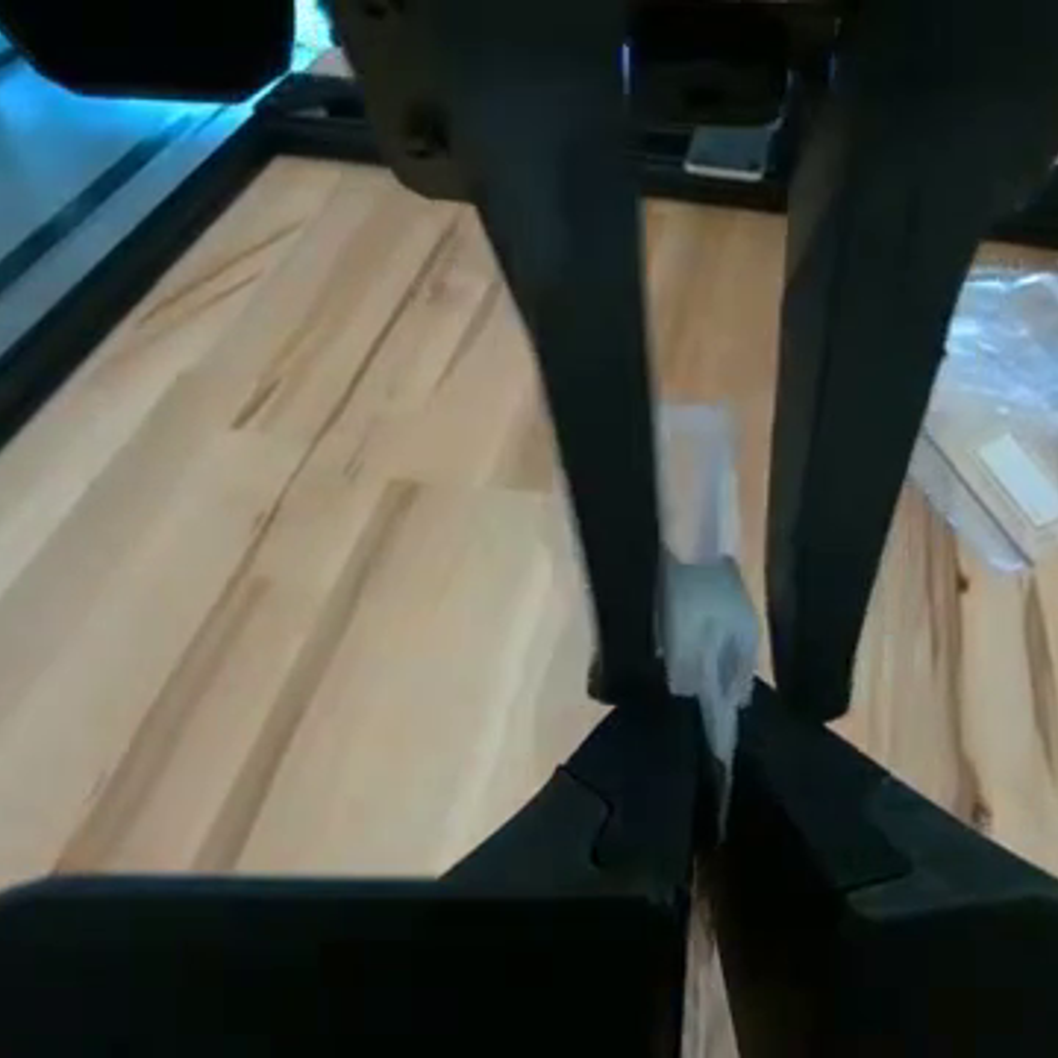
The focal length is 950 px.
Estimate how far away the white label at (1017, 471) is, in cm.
46.5
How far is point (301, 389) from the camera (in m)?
0.48
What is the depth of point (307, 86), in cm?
68.0
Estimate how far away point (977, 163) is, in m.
0.09
